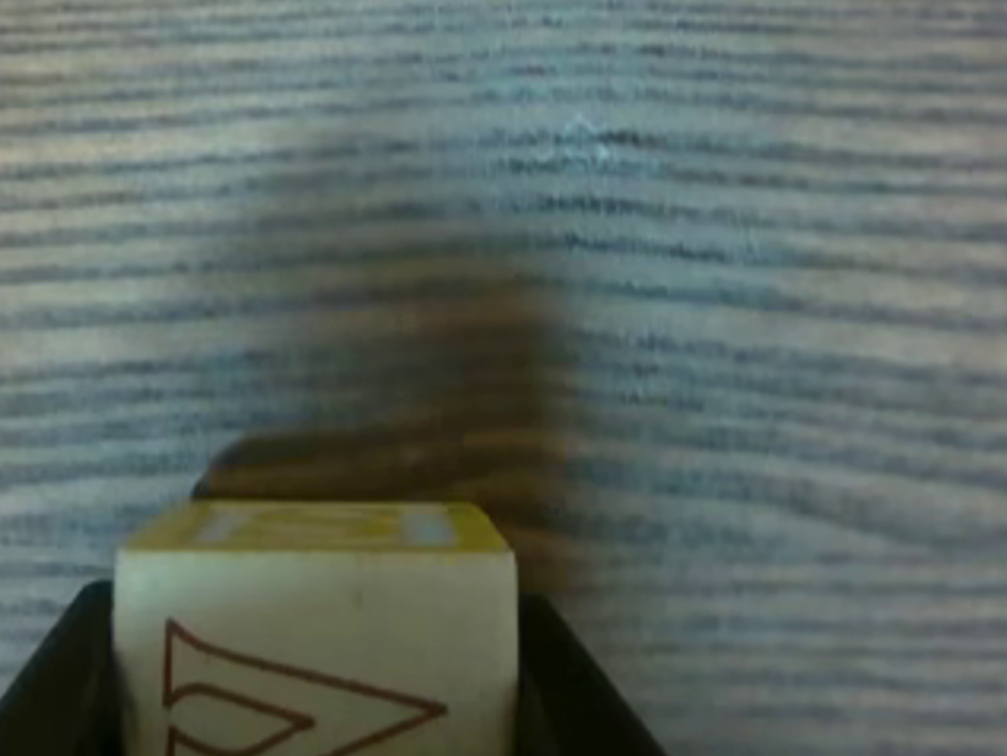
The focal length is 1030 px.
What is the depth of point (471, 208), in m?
0.104
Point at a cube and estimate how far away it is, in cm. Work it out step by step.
Pixel: (316, 617)
Endpoints: (122, 673), (516, 673)
Size in pixels = 516 - 122 = 394 px
True size: about 2.8 cm
Distance from the camera = focal length * true size / size in pixels = 1030 * 2.8 / 394 = 7.3 cm
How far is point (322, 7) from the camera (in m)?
0.107
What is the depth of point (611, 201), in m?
0.103
